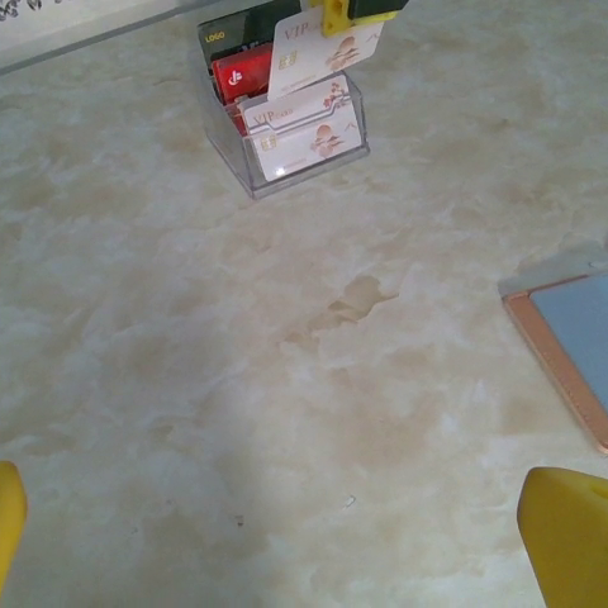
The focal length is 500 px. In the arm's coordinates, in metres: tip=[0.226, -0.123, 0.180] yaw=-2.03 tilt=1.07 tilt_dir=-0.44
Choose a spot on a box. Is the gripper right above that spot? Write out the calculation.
Box: pixel (288, 139)
Going straight down, the gripper lands at: (285, 592)
Offset right in the picture ≈ 0.008 m
Offset up in the picture ≈ 0.294 m
Picture right, in the arm's axes = (cos(yaw), sin(yaw)) = (cos(-2.03), sin(-2.03)) = (-0.443, -0.896)
Picture up, in the arm's axes = (-sin(yaw), cos(yaw)) = (0.896, -0.443)
Move = offset right · picture right + offset up · picture up = 0.008 · (-0.443, -0.896) + 0.294 · (0.896, -0.443) = (0.260, -0.137) m
Goal = tip + move = (0.226, -0.123) + (0.260, -0.137) = (0.486, -0.260) m
Length of the move = √(0.260² + (-0.137)²) = 0.294 m
Lined up (within 0.02 m)? 0.294 ≥ 0.02, so no
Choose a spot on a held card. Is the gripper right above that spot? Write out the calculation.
Held card: pixel (323, 53)
Going straight down, the gripper lands at: (285, 592)
Offset right in the picture ≈ 0.029 m
Offset up in the picture ≈ 0.270 m
Picture right, in the arm's axes = (cos(yaw), sin(yaw)) = (cos(-2.03), sin(-2.03)) = (-0.443, -0.896)
Picture up, in the arm's axes = (-sin(yaw), cos(yaw)) = (0.896, -0.443)
Move = offset right · picture right + offset up · picture up = 0.029 · (-0.443, -0.896) + 0.270 · (0.896, -0.443) = (0.229, -0.146) m
Goal = tip + move = (0.226, -0.123) + (0.229, -0.146) = (0.455, -0.269) m
Length of the move = √(0.229² + (-0.146)²) = 0.272 m
Lined up (within 0.02 m)? 0.272 ≥ 0.02, so no
